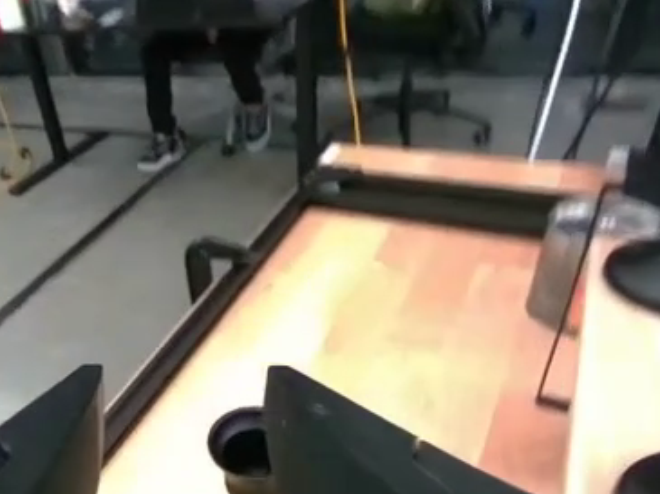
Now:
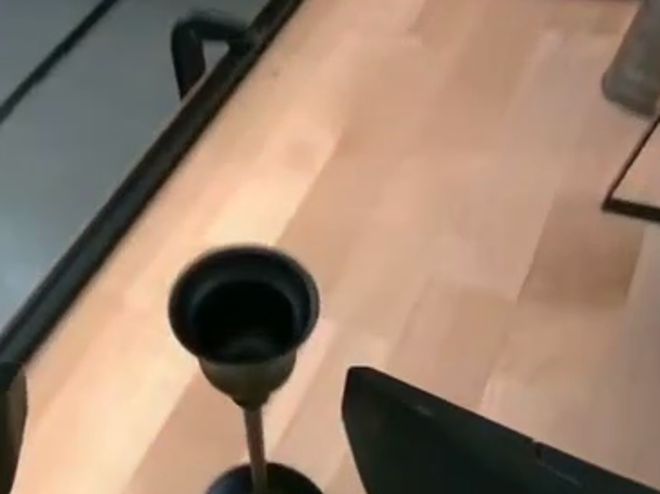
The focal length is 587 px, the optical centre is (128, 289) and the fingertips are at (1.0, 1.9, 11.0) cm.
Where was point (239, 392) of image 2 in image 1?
out of view
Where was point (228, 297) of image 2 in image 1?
[246, 442]
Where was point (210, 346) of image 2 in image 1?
[232, 467]
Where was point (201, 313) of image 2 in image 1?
[227, 450]
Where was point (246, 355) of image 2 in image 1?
[259, 480]
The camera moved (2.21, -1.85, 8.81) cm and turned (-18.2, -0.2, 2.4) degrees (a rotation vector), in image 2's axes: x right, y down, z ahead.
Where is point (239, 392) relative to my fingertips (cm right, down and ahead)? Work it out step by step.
Same point in image 1: out of view, so can't triangulate
Depth by eye ≈ 13.9 cm
Right of the camera = (x - centre x) · depth / focal length = (239 - 128) · 13.9 / 587 = 2.6 cm
Down from the camera = (y - centre y) · depth / focal length = (392 - 289) · 13.9 / 587 = 2.4 cm
From the fingertips = (right, down, depth) - fingertips = (2.6, 2.4, 13.9) - (1.0, 1.9, 11.0) = (1.6, 0.5, 2.9) cm
Is that point where the fingertips would close? no
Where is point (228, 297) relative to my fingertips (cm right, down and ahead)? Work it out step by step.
Same point in image 1: (246, 442)
Lens distortion: small
Corrected for the turn = (246, 442) rotated by (18.2, 0.2, -2.4) degrees = (247, 247)
Parallax in y = 247 - 297 = -50 px
Pixels from centre = 247 - 289 = -42 px
Depth = (focal length · move down - pixels from centre · move ahead) / parallax = (587 · (-1.85) - (-42) · 8.81) / (-50) = (-1085.95 - (-370.02)) / (-50) = -715.93 / (-50) = 14.3 cm
Right of the camera = (x - centre x) · depth / focal length = (228 - 128) · 14.3 / 587 = 2.4 cm
Down from the camera = (y - centre y) · depth / focal length = (297 - 289) · 14.3 / 587 = 0.2 cm
From the fingertips = (right, down, depth) - fingertips = (2.4, 0.2, 14.3) - (1.0, 1.9, 11.0) = (1.4, -1.7, 3.3) cm
Is that point where the fingertips would close? no
